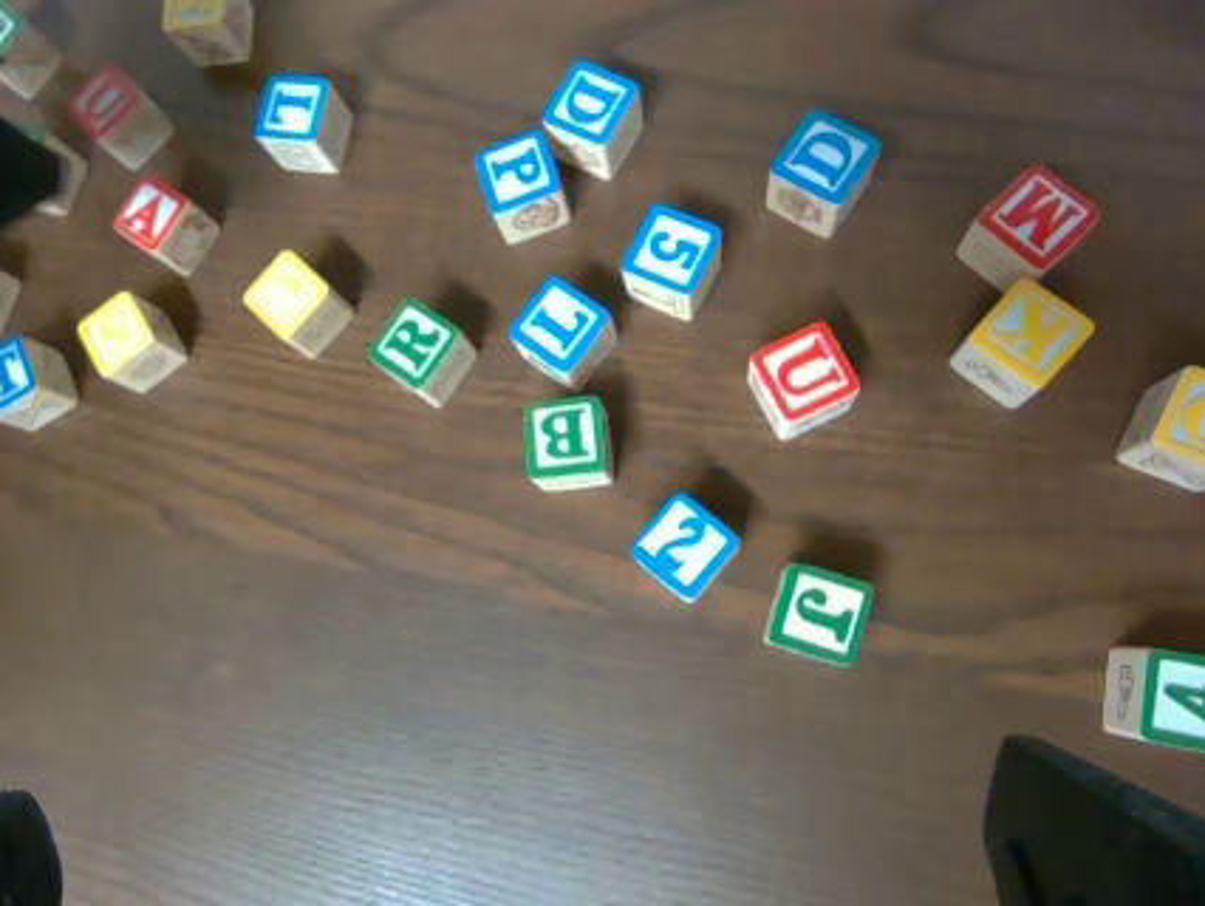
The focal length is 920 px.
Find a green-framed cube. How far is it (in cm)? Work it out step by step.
Pixel: (821, 610)
Edges: (773, 601), (866, 628)
Size in the image = sqrt((866 - 773)^2 + (628 - 601)^2) = 97 px
True size ≈ 3.2 cm
Depth = focal length * true size / size in the image = 920 * 3.2 / 97 = 30.4 cm
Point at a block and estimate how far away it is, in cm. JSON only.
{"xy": [1197, 428], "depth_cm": 30.2}
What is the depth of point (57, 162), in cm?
33.8
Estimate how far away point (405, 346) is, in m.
0.373
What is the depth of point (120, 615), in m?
0.420
